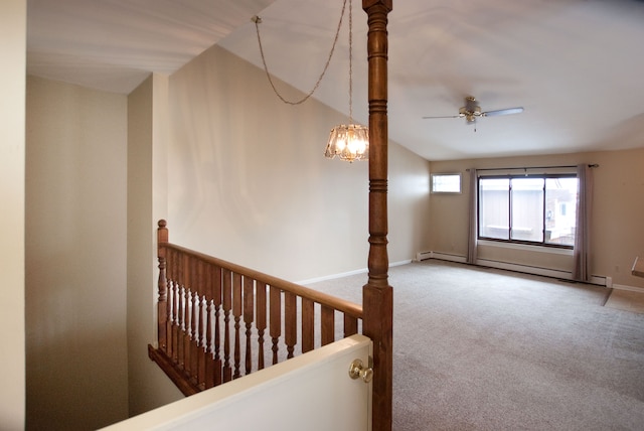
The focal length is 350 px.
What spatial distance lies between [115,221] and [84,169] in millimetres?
569

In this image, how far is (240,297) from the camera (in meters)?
2.05

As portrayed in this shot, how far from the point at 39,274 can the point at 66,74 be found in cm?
182

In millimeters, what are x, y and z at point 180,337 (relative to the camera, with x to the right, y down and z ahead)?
(-1151, 995, 2850)

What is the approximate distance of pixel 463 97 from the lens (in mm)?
4656

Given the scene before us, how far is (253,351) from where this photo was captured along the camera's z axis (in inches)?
132

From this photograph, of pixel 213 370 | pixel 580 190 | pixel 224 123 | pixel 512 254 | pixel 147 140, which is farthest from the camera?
pixel 512 254

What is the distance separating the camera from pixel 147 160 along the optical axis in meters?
3.13

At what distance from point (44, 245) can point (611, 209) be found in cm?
765

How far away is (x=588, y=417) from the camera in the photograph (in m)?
2.36

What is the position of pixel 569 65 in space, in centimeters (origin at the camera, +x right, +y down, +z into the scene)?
(256, -155, 363)

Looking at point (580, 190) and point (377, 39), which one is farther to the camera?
point (580, 190)

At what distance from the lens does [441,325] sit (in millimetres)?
4008

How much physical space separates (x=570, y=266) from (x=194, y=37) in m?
6.79

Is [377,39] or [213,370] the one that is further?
[213,370]

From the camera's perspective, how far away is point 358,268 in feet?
21.5

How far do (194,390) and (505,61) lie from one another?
433cm

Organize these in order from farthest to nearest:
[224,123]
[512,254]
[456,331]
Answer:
[512,254]
[224,123]
[456,331]

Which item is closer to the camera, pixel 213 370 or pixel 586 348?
pixel 213 370

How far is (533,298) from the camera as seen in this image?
5.08m

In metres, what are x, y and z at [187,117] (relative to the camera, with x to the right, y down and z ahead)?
(-1.67, -1.22, 4.34)

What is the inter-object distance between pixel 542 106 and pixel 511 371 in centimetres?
338

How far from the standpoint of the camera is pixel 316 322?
4125mm
